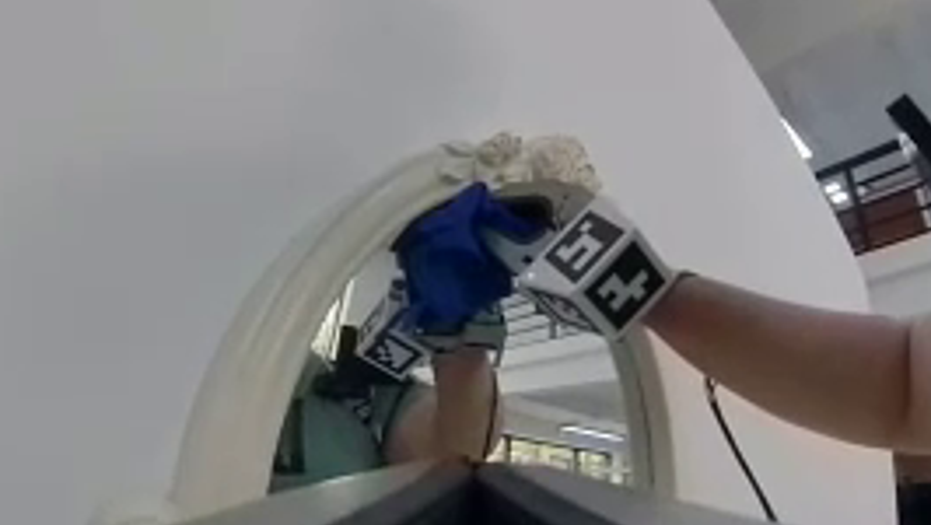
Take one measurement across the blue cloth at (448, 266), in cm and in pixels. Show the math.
Actual size ≈ 12.8 cm
Edges: (407, 295), (522, 216)
Apparent size = √((522 - 407)² + (295 - 216)²) = 140 px
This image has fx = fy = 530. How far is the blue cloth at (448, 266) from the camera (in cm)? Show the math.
Depth = focal length × actual size / apparent size = 530 × 12.8 / 140 = 48.5 cm
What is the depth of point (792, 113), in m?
5.155
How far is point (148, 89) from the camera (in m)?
0.357
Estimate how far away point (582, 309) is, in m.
0.351
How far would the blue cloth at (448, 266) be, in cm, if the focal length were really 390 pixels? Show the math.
Depth = focal length × actual size / apparent size = 390 × 12.8 / 140 = 35.7 cm
